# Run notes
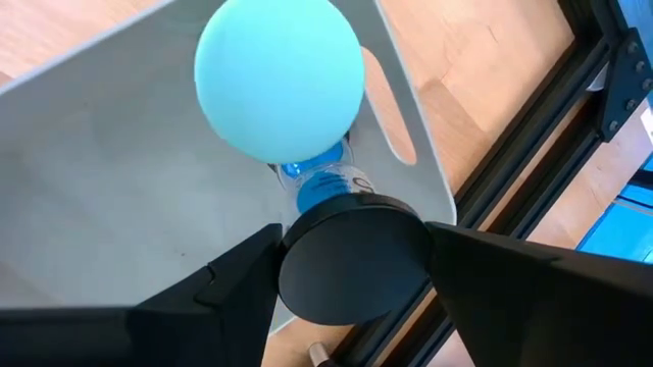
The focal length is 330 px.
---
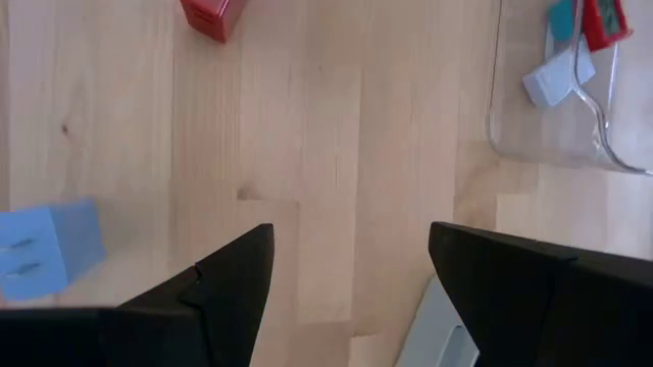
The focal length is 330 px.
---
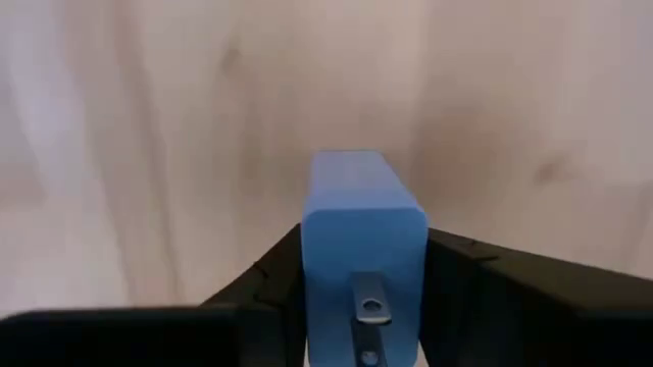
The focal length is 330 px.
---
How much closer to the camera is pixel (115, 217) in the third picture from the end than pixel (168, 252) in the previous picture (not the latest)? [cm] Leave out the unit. 6.7
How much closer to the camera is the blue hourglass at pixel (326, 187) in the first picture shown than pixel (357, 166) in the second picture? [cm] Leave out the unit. 17.1
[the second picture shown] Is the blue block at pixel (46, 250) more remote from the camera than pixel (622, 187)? No.
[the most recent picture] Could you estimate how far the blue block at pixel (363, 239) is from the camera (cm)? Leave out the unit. 7.3
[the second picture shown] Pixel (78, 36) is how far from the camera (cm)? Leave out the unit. 21.6
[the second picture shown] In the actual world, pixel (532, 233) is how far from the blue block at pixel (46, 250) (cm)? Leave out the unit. 38.1
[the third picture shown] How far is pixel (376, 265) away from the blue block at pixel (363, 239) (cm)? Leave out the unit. 0.7
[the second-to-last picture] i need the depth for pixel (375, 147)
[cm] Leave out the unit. 27.5
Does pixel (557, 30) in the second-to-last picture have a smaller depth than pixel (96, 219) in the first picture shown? No.
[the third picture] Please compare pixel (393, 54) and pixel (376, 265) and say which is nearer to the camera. pixel (376, 265)
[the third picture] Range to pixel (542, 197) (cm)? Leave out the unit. 12.9
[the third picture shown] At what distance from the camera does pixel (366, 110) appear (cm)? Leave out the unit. 11.7
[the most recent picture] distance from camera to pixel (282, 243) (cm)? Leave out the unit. 8.7
